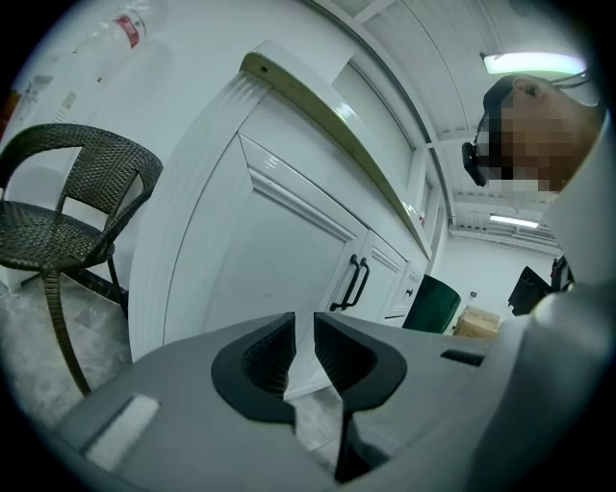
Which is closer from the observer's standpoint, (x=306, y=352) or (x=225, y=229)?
(x=225, y=229)

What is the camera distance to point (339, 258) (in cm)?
27.5

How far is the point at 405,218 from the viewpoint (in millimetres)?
382

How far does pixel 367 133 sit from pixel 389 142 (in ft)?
5.853

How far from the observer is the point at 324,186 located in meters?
0.223

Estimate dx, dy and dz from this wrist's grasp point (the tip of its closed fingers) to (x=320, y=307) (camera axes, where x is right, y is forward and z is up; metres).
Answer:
(0.018, 0.160, -0.072)

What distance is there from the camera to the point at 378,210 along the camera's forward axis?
1.034ft

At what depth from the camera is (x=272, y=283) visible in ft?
0.685

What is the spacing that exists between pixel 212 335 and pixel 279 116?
9.74 inches

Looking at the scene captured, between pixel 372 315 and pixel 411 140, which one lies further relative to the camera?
pixel 411 140

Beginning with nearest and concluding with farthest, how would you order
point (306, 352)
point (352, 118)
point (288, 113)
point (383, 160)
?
point (288, 113), point (352, 118), point (383, 160), point (306, 352)

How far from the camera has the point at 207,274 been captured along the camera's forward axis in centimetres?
15.4

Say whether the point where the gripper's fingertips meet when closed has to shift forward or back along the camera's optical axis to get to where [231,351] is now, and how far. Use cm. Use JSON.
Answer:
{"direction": "back", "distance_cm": 5.5}

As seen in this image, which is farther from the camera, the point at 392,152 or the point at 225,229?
the point at 392,152

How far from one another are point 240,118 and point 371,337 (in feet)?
0.805

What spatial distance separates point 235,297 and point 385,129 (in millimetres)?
2095

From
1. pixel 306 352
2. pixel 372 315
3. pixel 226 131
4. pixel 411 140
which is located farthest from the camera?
pixel 411 140

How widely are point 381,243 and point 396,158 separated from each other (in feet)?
6.021

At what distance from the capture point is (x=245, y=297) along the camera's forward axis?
0.189 m

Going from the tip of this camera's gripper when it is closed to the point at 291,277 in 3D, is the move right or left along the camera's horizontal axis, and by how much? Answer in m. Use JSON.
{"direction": "left", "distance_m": 0.033}

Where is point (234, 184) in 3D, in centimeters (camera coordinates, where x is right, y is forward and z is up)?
(-8.5, 15.3, 7.0)

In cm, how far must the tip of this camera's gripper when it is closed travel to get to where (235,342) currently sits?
6.6

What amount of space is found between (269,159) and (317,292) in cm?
23.0

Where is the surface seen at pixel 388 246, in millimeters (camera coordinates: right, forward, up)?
(225, 372, -9)

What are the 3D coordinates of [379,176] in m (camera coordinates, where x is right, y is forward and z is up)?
(0.149, 0.265, 0.138)

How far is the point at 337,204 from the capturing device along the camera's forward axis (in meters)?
0.243

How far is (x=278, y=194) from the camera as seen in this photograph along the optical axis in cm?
18.6
